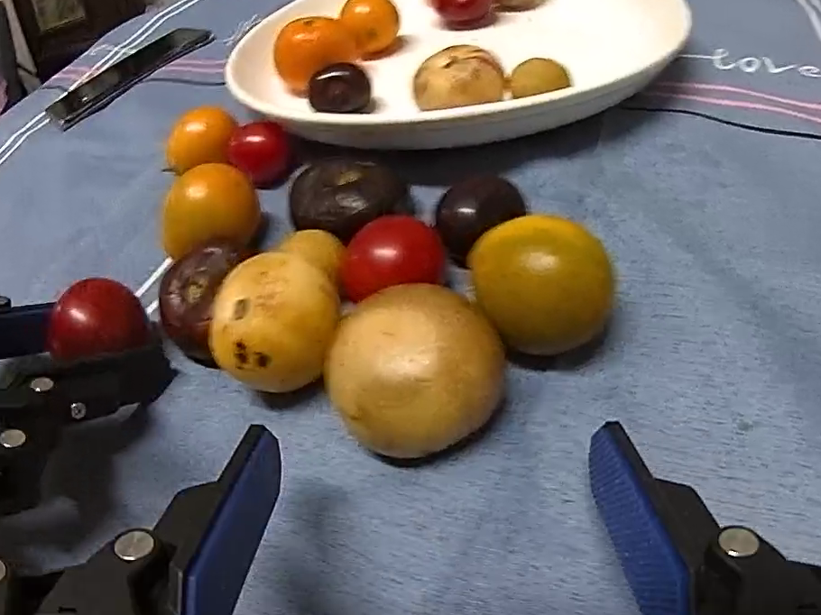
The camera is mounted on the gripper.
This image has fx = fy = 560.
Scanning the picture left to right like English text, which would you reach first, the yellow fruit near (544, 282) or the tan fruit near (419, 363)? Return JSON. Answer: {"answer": "the tan fruit"}
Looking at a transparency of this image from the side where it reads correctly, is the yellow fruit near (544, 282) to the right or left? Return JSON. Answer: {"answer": "right"}
